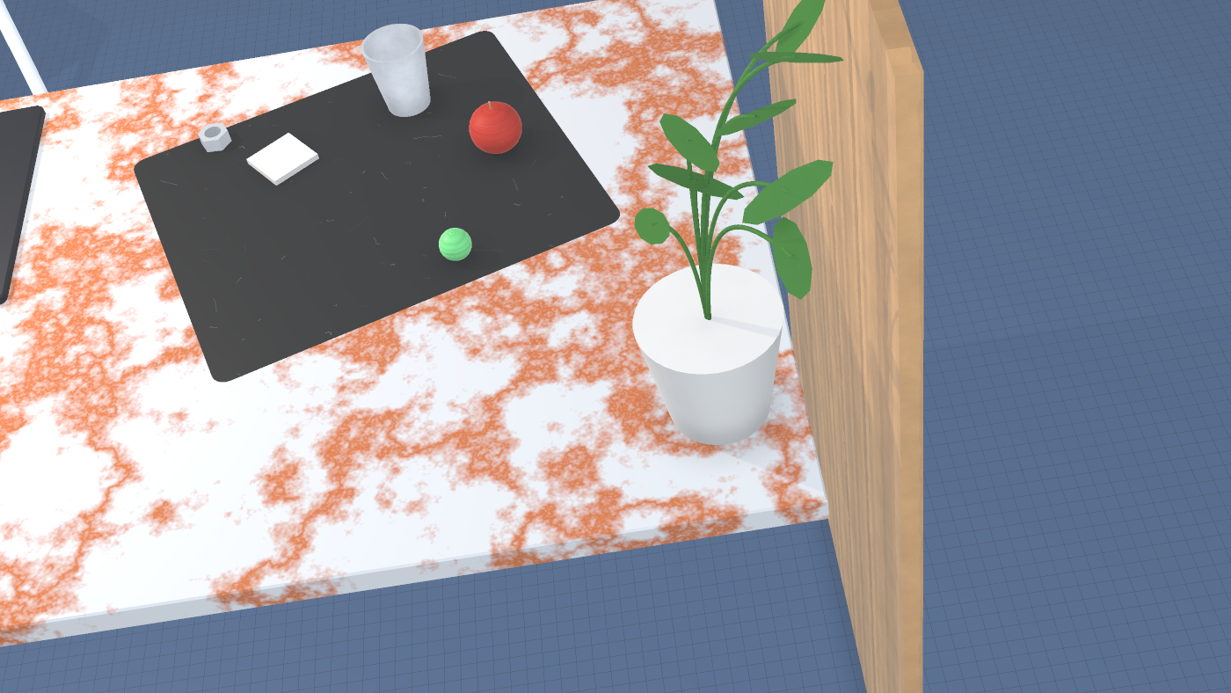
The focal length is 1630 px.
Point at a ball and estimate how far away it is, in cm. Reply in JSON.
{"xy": [455, 244], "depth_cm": 174.1}
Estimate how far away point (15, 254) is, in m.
1.870
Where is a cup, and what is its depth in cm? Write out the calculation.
Pixel: (398, 68)
Opposite edges: (384, 26), (422, 110)
Apparent size = √((422 − 384)² + (110 − 26)²) = 92 px
Real size ≈ 10.8 cm
Distance from the camera = focal length × real size / apparent size = 1630 × 10.8 / 92 = 191.3 cm
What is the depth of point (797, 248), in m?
1.264
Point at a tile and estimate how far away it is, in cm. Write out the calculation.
Pixel: (282, 158)
Opposite edges: (260, 172), (304, 144)
Apparent size = √((304 − 260)² + (172 − 144)²) = 52 px
Real size ≈ 6.2 cm
Distance from the camera = focal length × real size / apparent size = 1630 × 6.2 / 52 = 194.3 cm
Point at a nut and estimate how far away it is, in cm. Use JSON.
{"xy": [214, 137], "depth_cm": 194.6}
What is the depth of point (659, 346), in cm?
147.0
